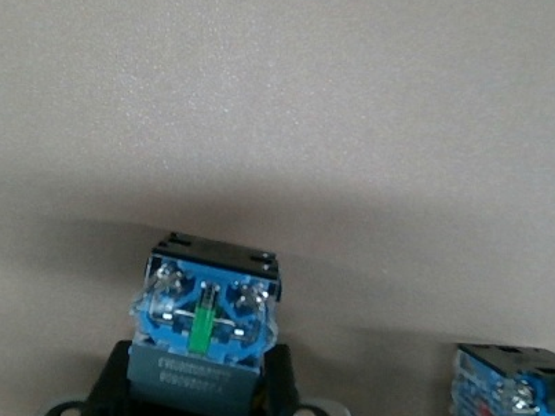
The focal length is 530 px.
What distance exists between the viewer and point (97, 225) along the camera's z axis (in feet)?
0.555

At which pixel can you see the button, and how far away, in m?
(204, 394), 0.135 m

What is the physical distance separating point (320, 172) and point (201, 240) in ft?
0.146

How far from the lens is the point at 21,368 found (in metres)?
0.172

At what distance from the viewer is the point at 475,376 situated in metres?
0.169

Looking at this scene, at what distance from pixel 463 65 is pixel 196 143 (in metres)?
0.089

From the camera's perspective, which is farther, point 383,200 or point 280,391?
point 383,200

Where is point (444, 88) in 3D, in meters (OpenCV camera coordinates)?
(0.053, -0.038, 0.172)

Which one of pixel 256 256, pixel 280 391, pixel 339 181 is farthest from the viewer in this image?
pixel 339 181

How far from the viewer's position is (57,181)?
6.58 inches

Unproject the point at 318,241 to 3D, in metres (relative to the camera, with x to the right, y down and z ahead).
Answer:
(0.013, 0.011, 0.175)

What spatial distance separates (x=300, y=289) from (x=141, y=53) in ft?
0.301

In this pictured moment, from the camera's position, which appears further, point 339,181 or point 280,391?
point 339,181

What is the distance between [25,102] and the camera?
0.164 metres

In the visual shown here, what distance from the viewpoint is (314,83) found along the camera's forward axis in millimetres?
170

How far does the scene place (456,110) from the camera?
173 millimetres

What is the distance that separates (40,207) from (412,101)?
124mm

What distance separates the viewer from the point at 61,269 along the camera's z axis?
0.170 m
